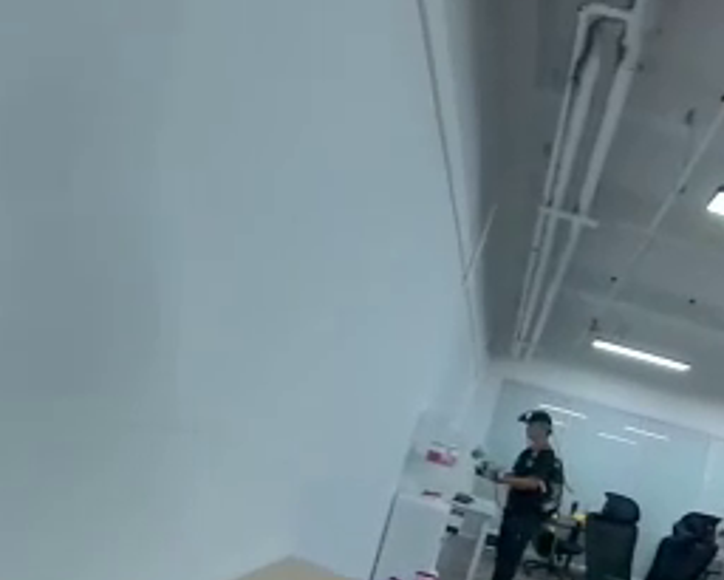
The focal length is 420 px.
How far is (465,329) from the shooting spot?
9.220 ft

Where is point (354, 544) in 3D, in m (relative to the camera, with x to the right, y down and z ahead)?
(-0.055, 0.967, 1.457)

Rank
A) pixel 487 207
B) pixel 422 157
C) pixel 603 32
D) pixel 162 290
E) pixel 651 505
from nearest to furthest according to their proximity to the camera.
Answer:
pixel 162 290, pixel 422 157, pixel 603 32, pixel 487 207, pixel 651 505

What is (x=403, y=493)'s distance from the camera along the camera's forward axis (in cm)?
191.4

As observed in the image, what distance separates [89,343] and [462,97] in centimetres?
150.2

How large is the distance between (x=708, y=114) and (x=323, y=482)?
291.0 centimetres

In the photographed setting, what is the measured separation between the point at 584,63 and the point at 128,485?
1935 millimetres

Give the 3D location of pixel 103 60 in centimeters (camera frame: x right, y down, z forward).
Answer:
(-25.0, -22.7, 38.7)

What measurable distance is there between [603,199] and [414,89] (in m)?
2.812

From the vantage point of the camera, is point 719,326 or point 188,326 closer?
point 188,326

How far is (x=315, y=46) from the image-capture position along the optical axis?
68.9 cm

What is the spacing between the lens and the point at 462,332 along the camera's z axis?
2.696 m

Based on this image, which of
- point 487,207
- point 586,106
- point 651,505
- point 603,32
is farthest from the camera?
point 651,505

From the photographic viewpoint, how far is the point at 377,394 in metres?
1.380

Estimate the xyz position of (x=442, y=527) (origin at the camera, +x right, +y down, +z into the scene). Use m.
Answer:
(0.367, 1.140, 1.817)

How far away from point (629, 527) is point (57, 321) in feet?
8.491

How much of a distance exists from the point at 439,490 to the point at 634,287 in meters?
3.448

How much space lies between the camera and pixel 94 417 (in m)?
0.441

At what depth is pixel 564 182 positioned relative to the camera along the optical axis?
2.143 m

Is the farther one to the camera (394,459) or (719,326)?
(719,326)

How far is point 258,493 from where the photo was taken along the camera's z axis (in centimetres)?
78.3

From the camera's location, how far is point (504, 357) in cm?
412.8

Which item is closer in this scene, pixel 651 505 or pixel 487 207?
pixel 487 207
